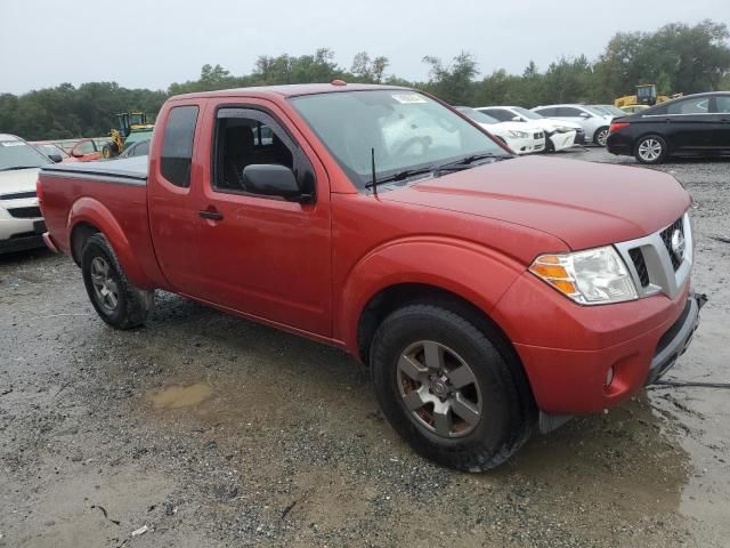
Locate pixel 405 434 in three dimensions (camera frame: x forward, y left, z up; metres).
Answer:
(3.13, -0.20, -0.80)

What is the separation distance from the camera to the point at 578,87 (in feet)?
187

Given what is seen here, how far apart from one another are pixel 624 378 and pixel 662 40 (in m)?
75.9

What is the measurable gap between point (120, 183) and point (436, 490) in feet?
10.5

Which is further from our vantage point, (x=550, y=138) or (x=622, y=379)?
(x=550, y=138)

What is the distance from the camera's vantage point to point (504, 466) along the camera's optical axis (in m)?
3.02

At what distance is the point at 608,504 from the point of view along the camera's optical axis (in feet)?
8.91

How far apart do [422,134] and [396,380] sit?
5.03 ft

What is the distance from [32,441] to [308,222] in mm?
2037

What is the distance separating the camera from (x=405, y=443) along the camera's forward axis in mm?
3273

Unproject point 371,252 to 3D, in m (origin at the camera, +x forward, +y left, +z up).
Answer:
(3.03, -0.03, 0.10)

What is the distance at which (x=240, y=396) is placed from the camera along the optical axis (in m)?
3.95

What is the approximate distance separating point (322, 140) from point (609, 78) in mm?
68604

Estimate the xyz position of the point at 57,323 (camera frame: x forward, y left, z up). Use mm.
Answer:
(5641, 2753, -444)

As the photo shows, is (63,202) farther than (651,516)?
Yes

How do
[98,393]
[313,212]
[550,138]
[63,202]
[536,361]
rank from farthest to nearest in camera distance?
[550,138] → [63,202] → [98,393] → [313,212] → [536,361]

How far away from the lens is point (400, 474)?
3.02 metres

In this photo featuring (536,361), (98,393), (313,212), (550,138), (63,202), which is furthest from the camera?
(550,138)

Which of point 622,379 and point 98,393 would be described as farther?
point 98,393

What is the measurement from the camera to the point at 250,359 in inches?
178

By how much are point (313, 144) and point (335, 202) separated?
374mm

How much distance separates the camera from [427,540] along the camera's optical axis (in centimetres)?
257

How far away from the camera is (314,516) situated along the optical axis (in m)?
2.76
